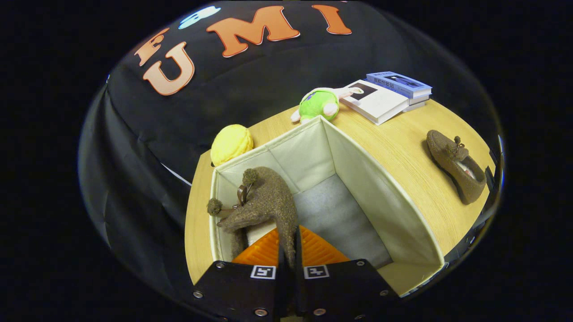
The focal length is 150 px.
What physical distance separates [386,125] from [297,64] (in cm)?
49.0

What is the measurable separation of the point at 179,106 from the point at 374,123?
2.850 feet

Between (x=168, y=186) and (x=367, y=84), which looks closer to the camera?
(x=367, y=84)

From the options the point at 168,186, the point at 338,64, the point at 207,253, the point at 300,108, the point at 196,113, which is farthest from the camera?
the point at 168,186

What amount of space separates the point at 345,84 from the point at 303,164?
653 mm

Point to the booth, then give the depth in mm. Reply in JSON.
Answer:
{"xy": [179, 112], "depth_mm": 557}

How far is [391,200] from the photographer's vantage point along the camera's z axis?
0.393 ft

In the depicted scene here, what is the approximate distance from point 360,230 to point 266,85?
2.310 feet

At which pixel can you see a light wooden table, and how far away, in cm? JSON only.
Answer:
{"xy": [403, 156], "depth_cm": 27.8}

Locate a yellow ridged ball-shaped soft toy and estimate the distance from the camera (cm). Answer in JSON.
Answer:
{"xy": [231, 144], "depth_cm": 43.3}

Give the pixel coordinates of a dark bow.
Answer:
[241,194]

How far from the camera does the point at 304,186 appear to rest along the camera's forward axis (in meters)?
0.314

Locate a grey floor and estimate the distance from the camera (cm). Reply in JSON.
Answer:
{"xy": [340, 214], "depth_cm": 25.9}

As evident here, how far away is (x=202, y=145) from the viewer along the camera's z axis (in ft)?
2.503

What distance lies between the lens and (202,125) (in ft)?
2.173

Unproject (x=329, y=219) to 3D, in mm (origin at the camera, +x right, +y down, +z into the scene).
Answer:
(76, 118, 262)

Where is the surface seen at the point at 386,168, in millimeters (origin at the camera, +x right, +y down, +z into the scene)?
(216, 5, 280)

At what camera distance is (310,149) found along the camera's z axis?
241 millimetres

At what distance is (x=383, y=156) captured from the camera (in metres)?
0.301

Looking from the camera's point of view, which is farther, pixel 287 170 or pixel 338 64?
pixel 338 64

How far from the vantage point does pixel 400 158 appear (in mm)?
279

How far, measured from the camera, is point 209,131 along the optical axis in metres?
0.702
